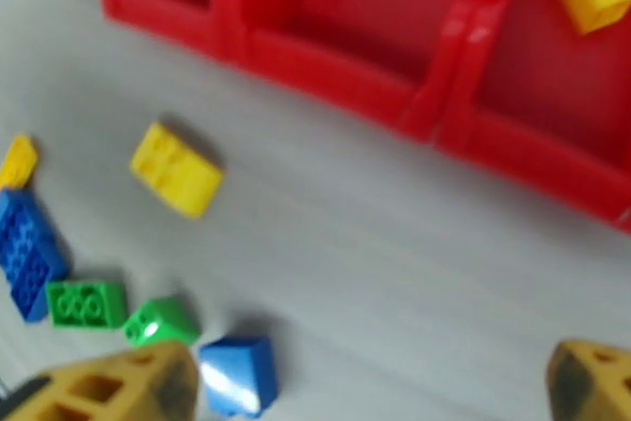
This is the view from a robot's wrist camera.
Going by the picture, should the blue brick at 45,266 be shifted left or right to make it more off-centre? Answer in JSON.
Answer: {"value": "left"}
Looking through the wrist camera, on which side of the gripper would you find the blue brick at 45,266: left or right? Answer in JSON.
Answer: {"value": "left"}
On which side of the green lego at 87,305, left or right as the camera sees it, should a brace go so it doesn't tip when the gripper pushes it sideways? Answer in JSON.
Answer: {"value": "left"}
